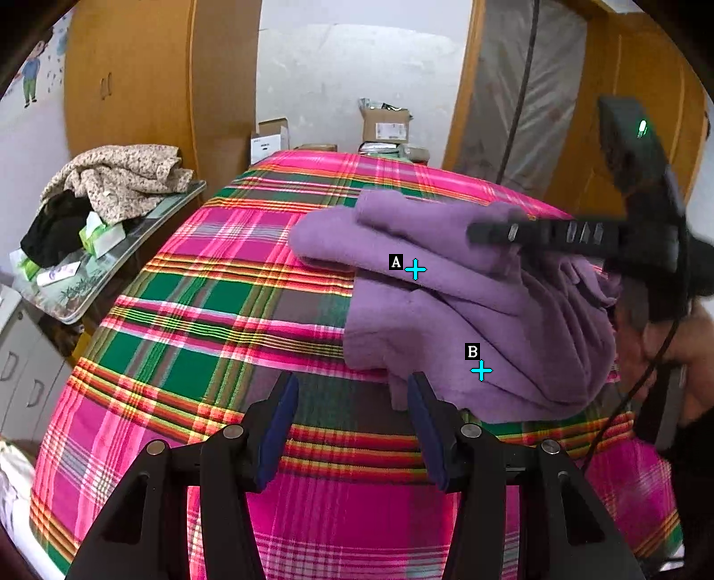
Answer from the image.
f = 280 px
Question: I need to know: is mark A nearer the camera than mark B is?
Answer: No.

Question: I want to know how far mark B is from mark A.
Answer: 82 mm.

